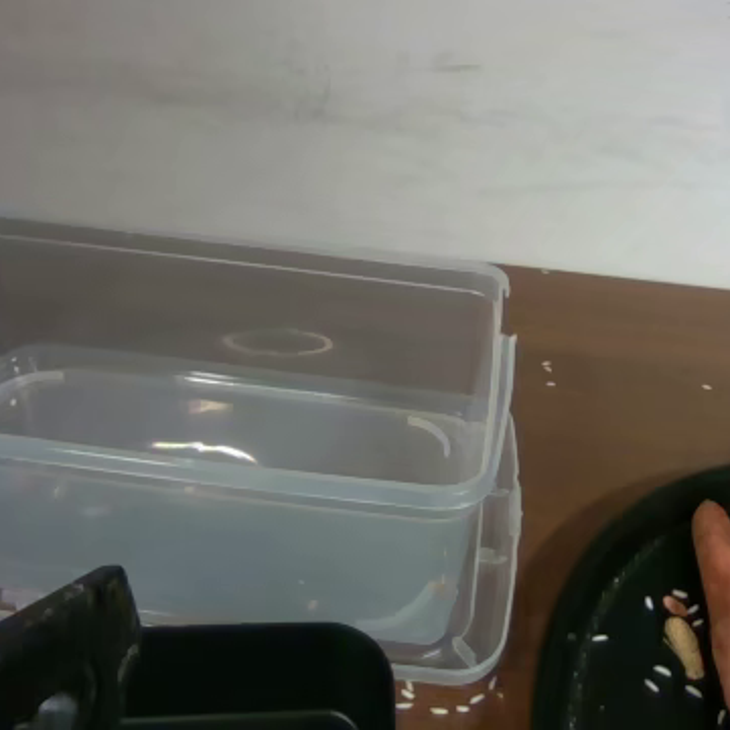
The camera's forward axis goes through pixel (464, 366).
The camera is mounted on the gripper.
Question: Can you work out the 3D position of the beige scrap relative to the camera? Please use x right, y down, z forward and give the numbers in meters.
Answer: 0.094, 0.117, 0.285

